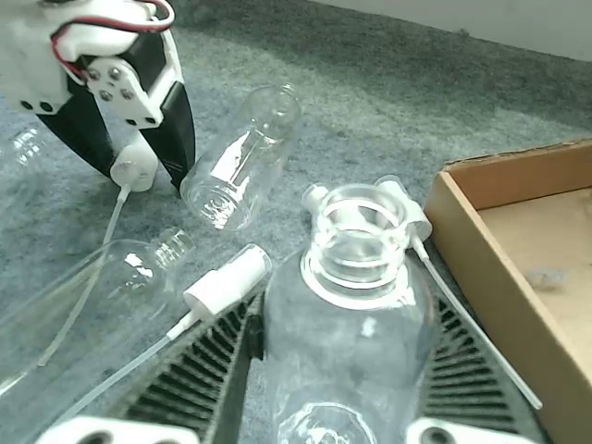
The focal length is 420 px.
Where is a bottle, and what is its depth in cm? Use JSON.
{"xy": [350, 312], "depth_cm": 10.2}
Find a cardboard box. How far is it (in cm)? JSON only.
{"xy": [511, 213], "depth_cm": 24.8}
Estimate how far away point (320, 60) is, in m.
0.345
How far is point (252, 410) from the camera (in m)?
0.174
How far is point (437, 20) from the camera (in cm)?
38.6
